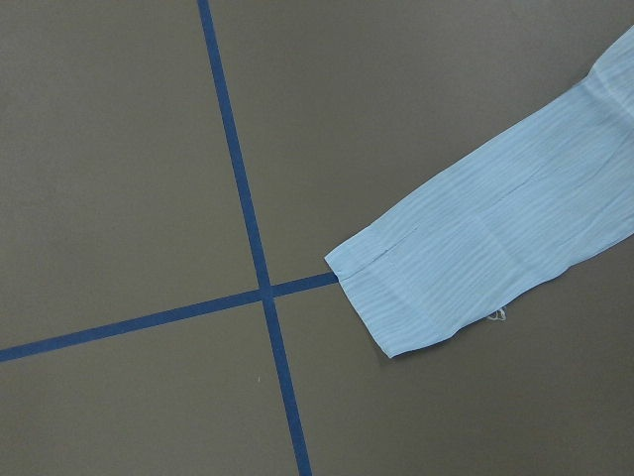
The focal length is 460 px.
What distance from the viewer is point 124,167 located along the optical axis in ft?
1.319

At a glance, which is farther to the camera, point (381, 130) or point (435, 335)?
point (381, 130)

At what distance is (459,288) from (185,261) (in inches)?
9.08

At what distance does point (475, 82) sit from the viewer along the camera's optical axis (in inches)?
16.36

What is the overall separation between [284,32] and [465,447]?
39.0 cm

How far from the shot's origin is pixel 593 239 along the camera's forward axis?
39.2cm

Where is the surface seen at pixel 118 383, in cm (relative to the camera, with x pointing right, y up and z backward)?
(-16.2, -11.6, -37.4)

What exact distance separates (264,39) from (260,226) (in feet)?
0.572

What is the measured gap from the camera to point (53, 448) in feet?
1.200

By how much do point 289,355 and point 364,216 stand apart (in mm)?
132

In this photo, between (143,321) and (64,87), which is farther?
(64,87)

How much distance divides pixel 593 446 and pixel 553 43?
1.151ft

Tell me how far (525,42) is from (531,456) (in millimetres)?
359

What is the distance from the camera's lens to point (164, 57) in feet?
1.373

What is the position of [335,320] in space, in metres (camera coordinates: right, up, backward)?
(0.015, -0.066, -0.382)

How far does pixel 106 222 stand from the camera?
39.4 cm

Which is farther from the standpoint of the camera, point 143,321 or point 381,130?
point 381,130

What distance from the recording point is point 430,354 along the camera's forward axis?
1.240ft

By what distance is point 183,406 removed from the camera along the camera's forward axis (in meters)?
0.371

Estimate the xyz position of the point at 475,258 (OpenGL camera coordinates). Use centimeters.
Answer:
(13.3, -1.5, -38.9)

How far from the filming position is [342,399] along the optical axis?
373 millimetres
